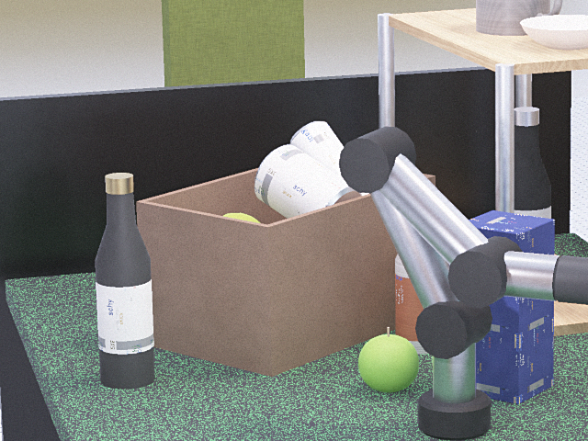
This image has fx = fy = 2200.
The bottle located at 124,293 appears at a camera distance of 2.4 m.
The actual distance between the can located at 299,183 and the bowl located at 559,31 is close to 0.3 m.
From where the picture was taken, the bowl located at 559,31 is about 2.5 m away.
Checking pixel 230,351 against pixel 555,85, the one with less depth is pixel 230,351.
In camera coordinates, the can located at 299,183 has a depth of 2.5 m.
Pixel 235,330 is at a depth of 2.4 m.
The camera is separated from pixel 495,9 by 2.6 m.
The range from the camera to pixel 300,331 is 2.4 m.
